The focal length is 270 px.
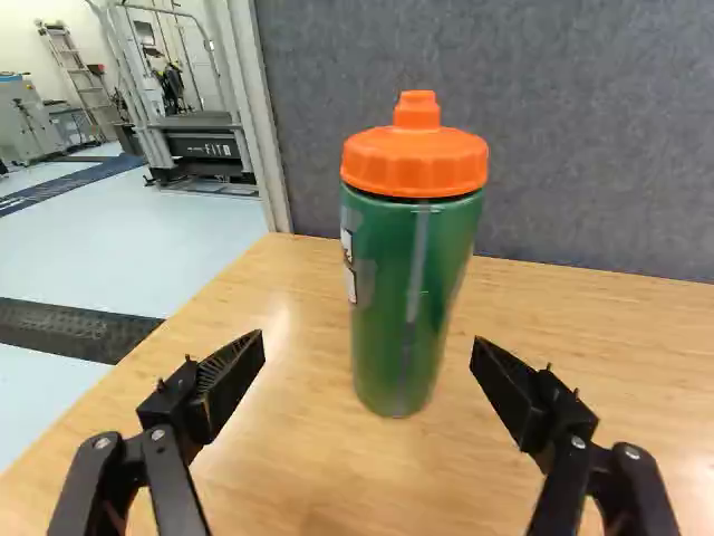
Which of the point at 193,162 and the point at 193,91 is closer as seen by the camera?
the point at 193,162

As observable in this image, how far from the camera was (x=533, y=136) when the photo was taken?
33.8 centimetres

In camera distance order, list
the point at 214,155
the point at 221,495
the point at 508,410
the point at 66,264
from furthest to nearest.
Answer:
the point at 214,155 > the point at 66,264 > the point at 221,495 > the point at 508,410

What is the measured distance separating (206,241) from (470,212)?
6.815ft

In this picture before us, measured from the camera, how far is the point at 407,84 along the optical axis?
0.341 m

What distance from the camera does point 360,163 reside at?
0.116 m

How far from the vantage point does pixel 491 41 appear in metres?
0.298

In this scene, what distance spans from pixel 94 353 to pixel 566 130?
1.676 m

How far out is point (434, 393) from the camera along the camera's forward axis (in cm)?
23.6

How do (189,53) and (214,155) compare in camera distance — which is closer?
(214,155)

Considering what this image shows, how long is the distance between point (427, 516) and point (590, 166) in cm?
42.9

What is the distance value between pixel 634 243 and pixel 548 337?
0.244 meters

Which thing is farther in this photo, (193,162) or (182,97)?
(182,97)

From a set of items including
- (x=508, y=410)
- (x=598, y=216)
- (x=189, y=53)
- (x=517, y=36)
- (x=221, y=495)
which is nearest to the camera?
(x=508, y=410)

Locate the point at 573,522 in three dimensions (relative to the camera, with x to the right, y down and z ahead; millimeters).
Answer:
(62, 73, 76)

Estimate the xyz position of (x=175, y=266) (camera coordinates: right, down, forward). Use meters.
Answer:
(-1.154, -0.077, 1.606)

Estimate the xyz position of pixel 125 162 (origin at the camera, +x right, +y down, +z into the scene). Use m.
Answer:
(-3.260, -1.582, 3.543)

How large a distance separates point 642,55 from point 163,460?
51.3 cm

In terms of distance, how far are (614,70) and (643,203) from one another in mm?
175

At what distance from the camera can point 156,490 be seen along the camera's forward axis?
0.272ft

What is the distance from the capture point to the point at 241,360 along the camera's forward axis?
0.150 m

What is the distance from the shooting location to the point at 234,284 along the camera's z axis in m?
0.365

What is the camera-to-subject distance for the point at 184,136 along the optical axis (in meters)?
2.213
